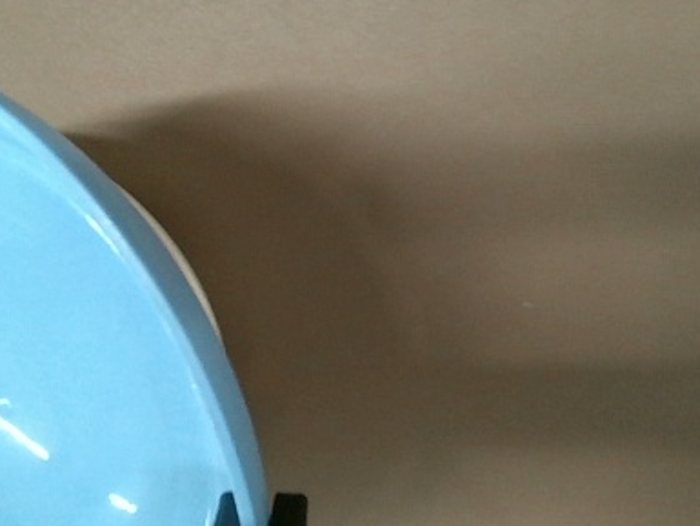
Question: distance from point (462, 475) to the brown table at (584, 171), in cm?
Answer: 12.5 cm

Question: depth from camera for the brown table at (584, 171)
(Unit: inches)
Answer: 9.4 in

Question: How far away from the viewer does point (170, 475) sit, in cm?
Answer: 17.1 cm

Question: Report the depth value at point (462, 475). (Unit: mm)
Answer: 276 mm

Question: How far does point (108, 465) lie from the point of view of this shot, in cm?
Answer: 18.0 cm

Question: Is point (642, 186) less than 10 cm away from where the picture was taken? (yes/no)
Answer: no

